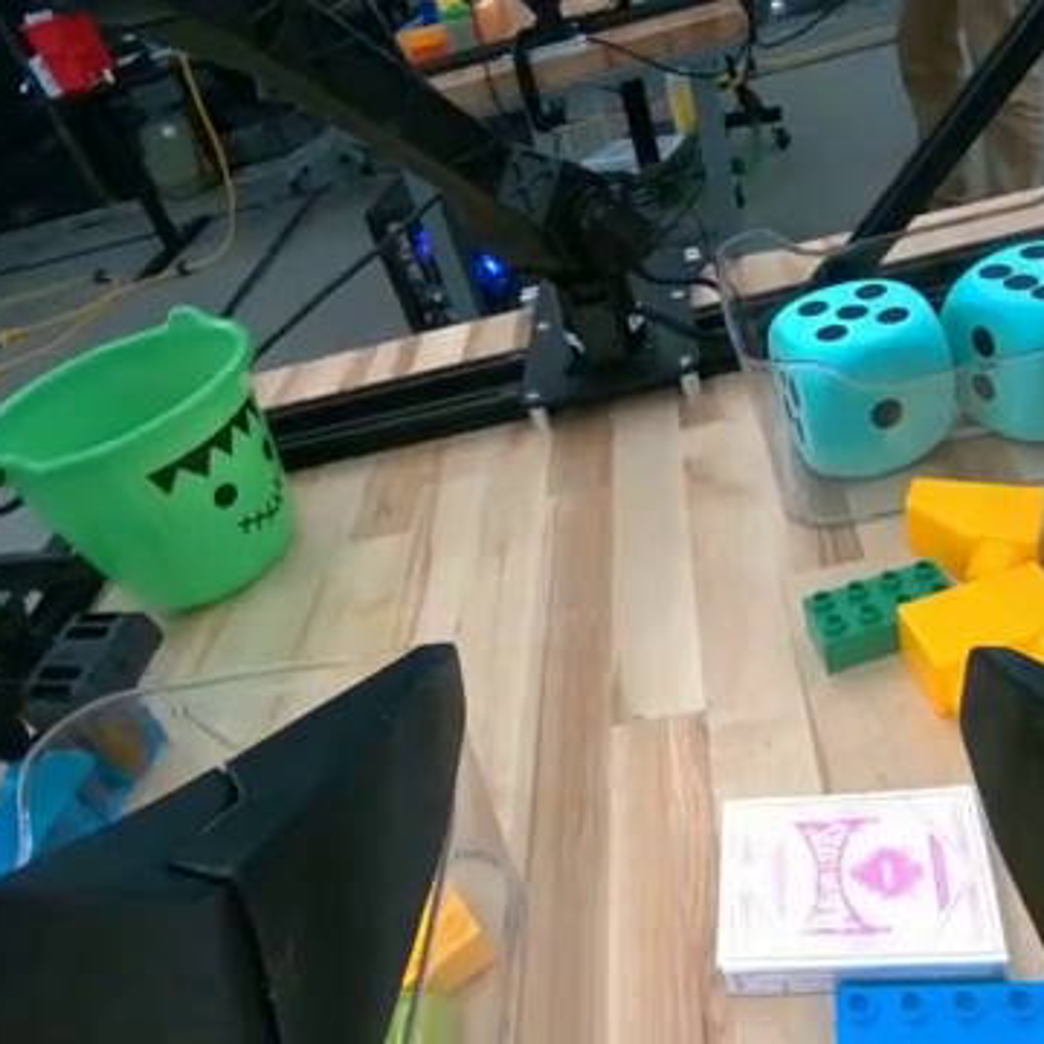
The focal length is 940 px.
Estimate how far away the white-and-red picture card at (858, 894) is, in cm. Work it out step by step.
Actual size ≈ 6.4 cm
Edges: (852, 797), (864, 979)
Size in the image = √((864 − 852)² + (979 − 797)²) = 182 px
Depth = focal length × actual size ÷ size in the image = 940 × 6.4 ÷ 182 = 33.1 cm
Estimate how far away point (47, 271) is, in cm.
441.6
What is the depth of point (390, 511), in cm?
61.9
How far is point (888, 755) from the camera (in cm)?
38.0
